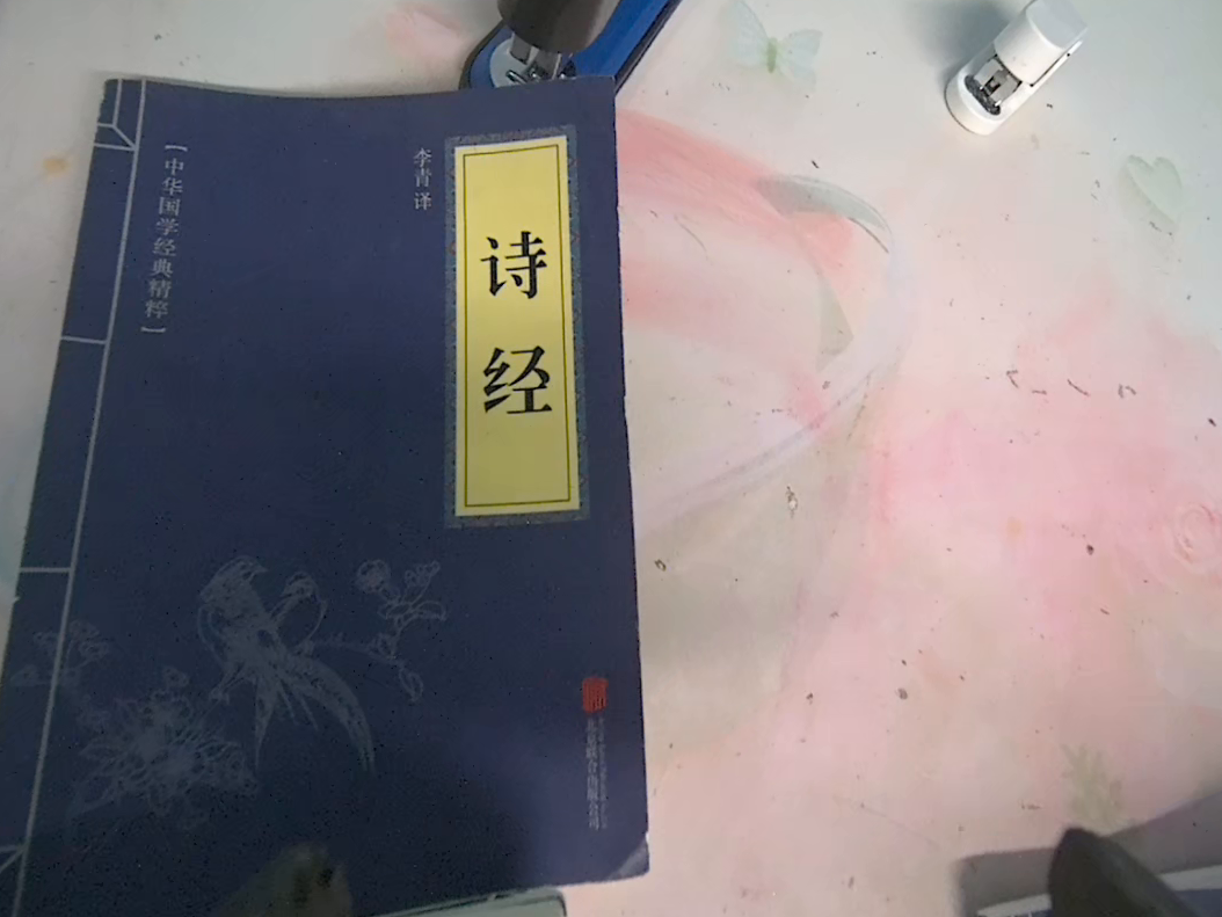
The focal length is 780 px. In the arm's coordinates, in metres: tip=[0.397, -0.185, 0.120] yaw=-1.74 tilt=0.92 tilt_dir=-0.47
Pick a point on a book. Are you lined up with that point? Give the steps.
Book: pixel (321, 620)
Where the gripper would land if lowered vertically: (549, 809)
Offset right in the picture ~ -0.053 m
Offset up in the picture ~ 0.036 m
Picture right, in the arm's axes = (cos(yaw), sin(yaw)) = (cos(-1.74), sin(-1.74)) = (-0.168, -0.986)
Picture up, in the arm's axes = (-sin(yaw), cos(yaw)) = (0.986, -0.168)
Move = offset right * picture right + offset up * picture up = -0.053 * (-0.168, -0.986) + 0.036 * (0.986, -0.168) = (0.044, 0.046) m
Target = tip + move = (0.397, -0.185) + (0.044, 0.046) = (0.441, -0.139) m
Length of the move = sqrt(0.044**2 + 0.046**2) = 0.064 m
Lined up (within 0.02 m)? 0.064 >= 0.02, so no
